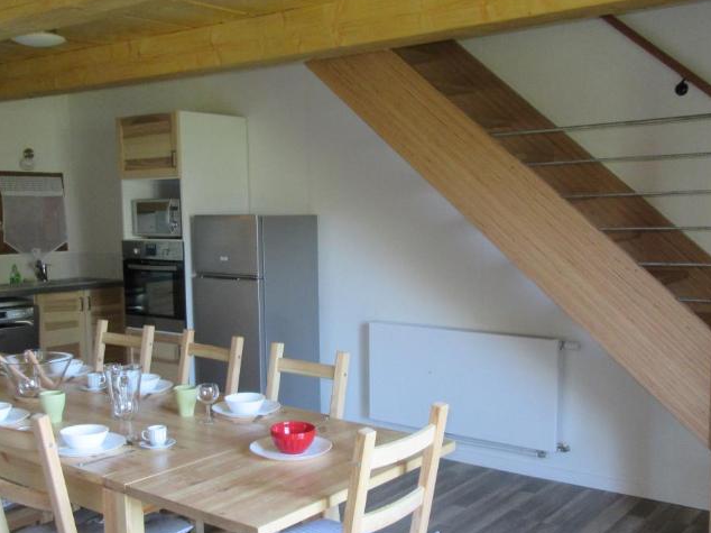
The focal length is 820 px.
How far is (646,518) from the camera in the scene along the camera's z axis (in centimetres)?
385

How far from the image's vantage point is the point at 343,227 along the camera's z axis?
518 cm

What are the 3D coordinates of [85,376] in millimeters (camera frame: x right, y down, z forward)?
(-1117, 455, 3366)

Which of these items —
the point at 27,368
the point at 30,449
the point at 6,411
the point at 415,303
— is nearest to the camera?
the point at 30,449

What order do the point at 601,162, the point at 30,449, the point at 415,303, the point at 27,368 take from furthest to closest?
the point at 415,303 → the point at 601,162 → the point at 27,368 → the point at 30,449

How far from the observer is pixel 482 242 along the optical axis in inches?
180

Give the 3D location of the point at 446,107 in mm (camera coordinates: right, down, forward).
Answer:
(402, -699, 3707)

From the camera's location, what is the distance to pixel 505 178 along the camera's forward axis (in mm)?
3528

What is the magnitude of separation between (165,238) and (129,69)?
45.2 inches

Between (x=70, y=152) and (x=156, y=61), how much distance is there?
2.29 metres

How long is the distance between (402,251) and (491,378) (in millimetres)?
952

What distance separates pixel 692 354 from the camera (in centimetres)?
312

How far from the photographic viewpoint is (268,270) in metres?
4.98

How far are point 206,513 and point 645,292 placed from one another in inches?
78.8

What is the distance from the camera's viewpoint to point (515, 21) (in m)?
3.41

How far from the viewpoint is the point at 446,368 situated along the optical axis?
4651 millimetres

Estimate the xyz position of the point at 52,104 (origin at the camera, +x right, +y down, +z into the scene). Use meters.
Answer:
(-2.36, -1.25, 6.45)

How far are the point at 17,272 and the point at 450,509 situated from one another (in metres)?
3.77

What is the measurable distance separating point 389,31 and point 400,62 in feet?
0.81

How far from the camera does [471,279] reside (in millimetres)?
4641

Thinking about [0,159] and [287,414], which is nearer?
[287,414]

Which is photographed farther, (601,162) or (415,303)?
(415,303)
